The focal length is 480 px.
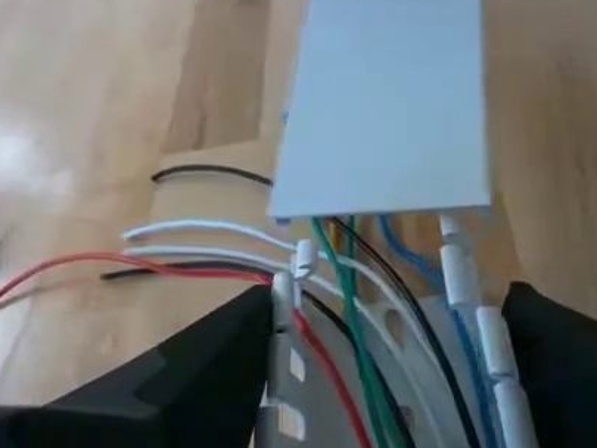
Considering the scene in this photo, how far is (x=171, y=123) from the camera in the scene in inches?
8.56

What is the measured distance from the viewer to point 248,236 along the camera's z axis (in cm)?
17.3

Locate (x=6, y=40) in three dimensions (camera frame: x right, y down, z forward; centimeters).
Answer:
(-17.6, -11.1, 30.3)

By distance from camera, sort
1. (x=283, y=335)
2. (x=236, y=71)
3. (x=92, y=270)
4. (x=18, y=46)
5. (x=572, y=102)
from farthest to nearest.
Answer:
(x=18, y=46), (x=236, y=71), (x=92, y=270), (x=572, y=102), (x=283, y=335)

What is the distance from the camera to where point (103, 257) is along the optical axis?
0.188 metres

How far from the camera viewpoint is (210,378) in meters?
0.071

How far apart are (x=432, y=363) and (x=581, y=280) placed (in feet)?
0.161

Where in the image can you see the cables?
[358, 354]

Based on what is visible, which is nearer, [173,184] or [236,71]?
[173,184]

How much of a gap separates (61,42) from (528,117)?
0.843 feet

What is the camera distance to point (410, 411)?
122 mm

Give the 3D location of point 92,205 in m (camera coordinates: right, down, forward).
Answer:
(-0.085, -0.008, 0.206)

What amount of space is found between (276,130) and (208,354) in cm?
13.6

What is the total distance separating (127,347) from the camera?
6.48 inches

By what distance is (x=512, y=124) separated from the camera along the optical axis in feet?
0.533

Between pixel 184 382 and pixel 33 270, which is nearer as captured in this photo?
pixel 184 382

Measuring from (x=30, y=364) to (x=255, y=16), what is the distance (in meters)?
0.182

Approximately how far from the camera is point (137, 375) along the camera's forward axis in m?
0.068
